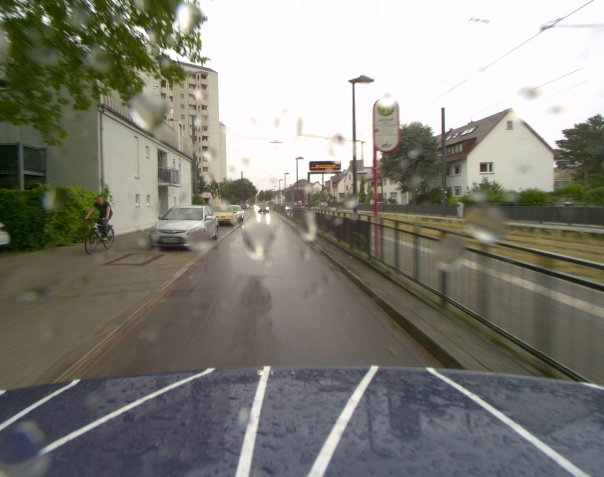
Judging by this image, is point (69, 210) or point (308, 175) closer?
point (69, 210)

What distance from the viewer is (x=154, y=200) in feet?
62.2

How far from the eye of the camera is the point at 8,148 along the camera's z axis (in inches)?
408

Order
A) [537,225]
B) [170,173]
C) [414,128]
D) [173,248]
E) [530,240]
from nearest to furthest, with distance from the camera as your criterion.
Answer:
[173,248] < [530,240] < [537,225] < [170,173] < [414,128]

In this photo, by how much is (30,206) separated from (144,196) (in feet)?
27.2

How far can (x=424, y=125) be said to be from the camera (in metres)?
45.9

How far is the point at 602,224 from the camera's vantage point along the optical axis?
551 inches

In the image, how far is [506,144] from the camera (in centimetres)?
4037

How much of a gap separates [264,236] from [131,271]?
800 centimetres

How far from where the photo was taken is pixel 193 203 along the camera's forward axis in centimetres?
2900

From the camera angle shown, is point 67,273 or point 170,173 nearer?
point 67,273

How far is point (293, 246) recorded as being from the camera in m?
11.9

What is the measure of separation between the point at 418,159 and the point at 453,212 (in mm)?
19867

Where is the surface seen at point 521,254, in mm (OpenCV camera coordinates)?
(6364, 408, 10280)

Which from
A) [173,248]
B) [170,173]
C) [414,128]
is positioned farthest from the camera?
[414,128]

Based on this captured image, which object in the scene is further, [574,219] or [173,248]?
[574,219]

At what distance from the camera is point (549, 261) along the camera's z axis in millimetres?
9171

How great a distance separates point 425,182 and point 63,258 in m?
40.8

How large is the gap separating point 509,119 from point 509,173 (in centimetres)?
649

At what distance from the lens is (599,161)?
7244cm

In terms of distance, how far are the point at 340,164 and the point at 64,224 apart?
1236cm

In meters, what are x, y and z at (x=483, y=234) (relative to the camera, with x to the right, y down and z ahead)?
(8.33, -0.26, 15.99)

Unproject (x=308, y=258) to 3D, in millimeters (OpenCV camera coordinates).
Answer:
(116, 571, 9431)
